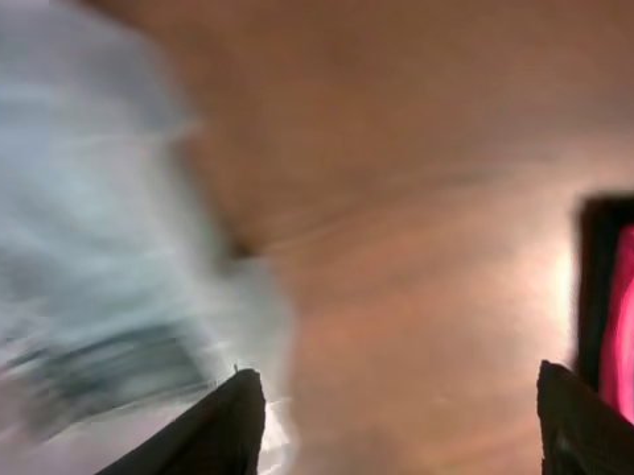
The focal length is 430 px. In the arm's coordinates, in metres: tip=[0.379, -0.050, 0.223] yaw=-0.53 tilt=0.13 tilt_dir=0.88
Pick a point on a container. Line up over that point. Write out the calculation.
Container: at (83, 264)
Going straight down, the gripper lands at: (378, 191)
Gap right in the picture ~ -0.227 m
Gap up in the picture ~ -0.056 m
Picture right, in the arm's axes = (cos(yaw), sin(yaw)) = (cos(-0.53), sin(-0.53)) = (0.863, -0.506)
Picture up, in the arm's axes = (-sin(yaw), cos(yaw)) = (0.506, 0.863)
Move = gap right * picture right + gap up * picture up = -0.227 * (0.863, -0.506) + (-0.056) * (0.506, 0.863) = (-0.224, 0.067) m
Target = tip + move = (0.379, -0.050) + (-0.224, 0.067) = (0.155, 0.017) m
Distance to move = sqrt((-0.224)**2 + 0.067**2) = 0.234 m
Lined up before the move (within 0.02 m)? 0.234 >= 0.02, so no
